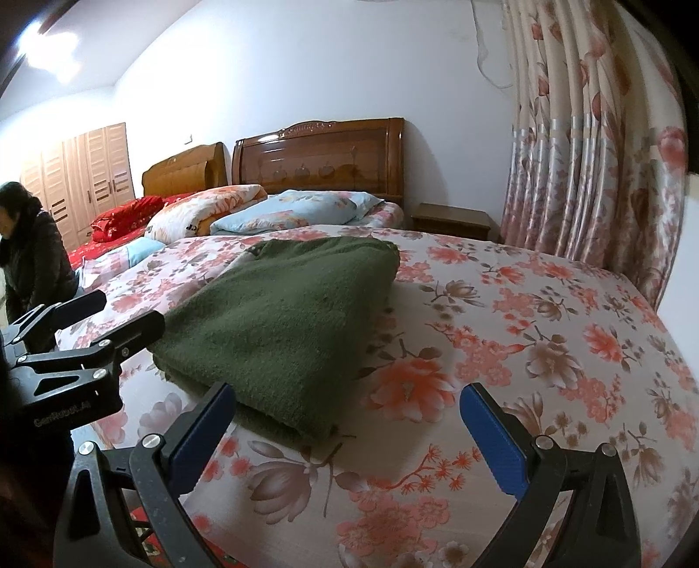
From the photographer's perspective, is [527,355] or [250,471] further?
[527,355]

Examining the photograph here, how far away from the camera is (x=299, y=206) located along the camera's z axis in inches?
44.74

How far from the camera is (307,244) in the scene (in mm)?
339

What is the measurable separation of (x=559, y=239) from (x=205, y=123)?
10.067 feet

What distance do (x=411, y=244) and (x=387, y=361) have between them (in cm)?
31.8

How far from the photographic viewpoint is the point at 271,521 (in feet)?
0.423

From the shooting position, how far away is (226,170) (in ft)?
7.323

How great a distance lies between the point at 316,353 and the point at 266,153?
225.2cm

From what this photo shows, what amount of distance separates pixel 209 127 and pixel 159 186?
1.054m

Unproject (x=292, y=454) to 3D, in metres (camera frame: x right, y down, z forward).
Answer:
(-0.041, 0.111, 0.175)

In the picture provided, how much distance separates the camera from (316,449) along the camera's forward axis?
0.178 m

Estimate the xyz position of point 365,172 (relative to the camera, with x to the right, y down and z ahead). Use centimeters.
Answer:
(12.6, -91.7, 170.0)

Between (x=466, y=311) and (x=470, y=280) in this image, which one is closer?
(x=466, y=311)

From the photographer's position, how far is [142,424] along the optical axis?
0.186 meters

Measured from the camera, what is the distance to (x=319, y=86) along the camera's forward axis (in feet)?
5.066

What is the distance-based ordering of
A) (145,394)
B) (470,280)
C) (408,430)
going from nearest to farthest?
(408,430), (145,394), (470,280)

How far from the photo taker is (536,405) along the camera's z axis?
0.605ft

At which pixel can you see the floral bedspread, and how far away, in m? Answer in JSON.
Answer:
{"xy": [546, 332], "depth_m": 0.262}
